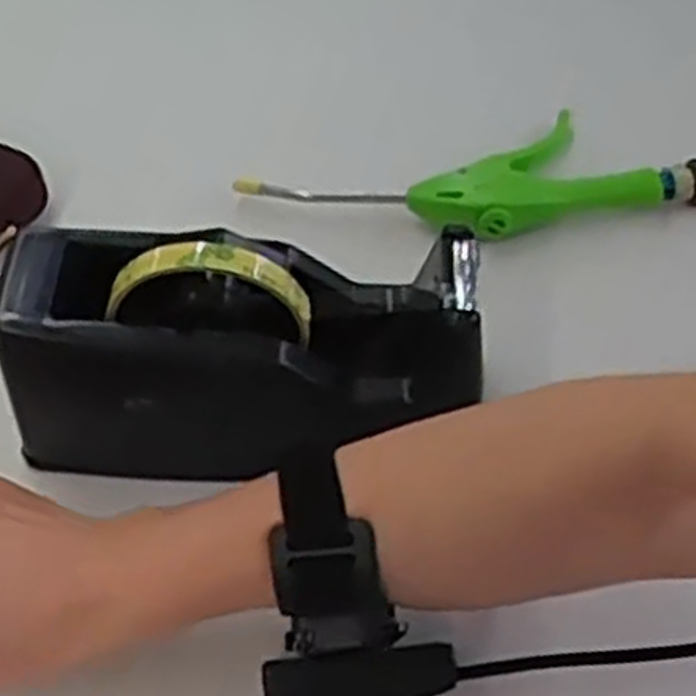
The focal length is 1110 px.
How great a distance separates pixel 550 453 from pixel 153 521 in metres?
0.14

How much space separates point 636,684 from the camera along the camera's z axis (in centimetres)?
41.1

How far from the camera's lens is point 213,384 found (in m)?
0.44

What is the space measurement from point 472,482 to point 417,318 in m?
0.09

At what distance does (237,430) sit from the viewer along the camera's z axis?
0.45 meters

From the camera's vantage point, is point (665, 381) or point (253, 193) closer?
point (665, 381)

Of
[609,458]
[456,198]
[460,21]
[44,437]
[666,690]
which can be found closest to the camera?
[609,458]

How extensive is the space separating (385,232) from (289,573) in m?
0.24

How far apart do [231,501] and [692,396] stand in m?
0.16

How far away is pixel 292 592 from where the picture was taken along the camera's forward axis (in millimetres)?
383

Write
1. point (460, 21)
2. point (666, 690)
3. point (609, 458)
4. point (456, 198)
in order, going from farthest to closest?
point (460, 21), point (456, 198), point (666, 690), point (609, 458)

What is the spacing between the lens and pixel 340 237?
58.2 cm

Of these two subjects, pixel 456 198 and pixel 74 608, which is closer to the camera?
pixel 74 608

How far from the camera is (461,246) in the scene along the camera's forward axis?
440mm

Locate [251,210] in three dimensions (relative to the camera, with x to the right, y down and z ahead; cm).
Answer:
(-5.2, -7.4, 59.2)

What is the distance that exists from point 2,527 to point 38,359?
0.249 feet

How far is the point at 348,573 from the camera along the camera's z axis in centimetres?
38.0

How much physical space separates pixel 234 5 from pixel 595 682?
0.92 meters

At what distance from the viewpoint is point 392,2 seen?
1.04 meters

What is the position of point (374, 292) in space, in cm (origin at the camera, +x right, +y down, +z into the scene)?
(1.2, -2.4, 48.8)

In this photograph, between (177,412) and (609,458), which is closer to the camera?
(609,458)

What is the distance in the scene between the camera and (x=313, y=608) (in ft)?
1.27

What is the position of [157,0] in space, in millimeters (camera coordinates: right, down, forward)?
(-208, -379, 1202)
